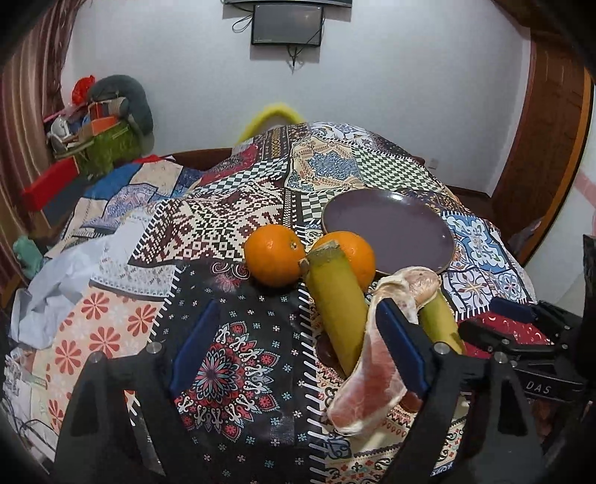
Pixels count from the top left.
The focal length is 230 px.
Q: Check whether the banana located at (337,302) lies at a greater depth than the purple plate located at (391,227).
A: Nope.
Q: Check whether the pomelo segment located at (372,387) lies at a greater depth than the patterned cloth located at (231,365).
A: Nope.
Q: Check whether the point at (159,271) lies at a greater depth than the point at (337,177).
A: Nope.
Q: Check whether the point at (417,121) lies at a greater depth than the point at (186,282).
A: Yep.
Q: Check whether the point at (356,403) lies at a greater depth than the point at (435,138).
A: Nope.
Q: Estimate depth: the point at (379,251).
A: ~27.4 cm.
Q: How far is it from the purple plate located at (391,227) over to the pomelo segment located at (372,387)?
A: ~24.6 cm.
